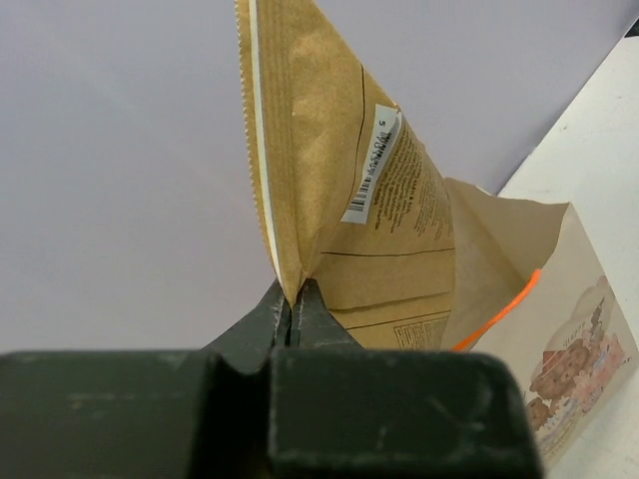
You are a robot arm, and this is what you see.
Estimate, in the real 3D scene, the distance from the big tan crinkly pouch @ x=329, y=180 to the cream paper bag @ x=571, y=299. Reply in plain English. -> Best guess: 10.3 inches.
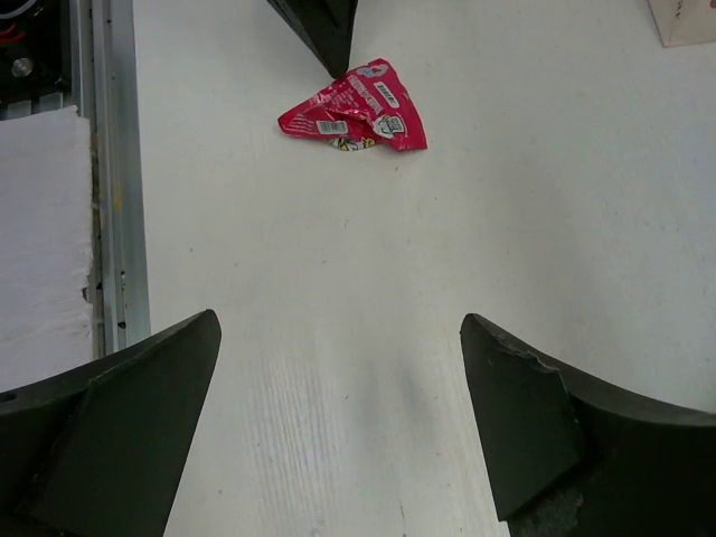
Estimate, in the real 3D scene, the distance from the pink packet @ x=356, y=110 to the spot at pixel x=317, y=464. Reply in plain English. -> Best guess: 10.1 inches.
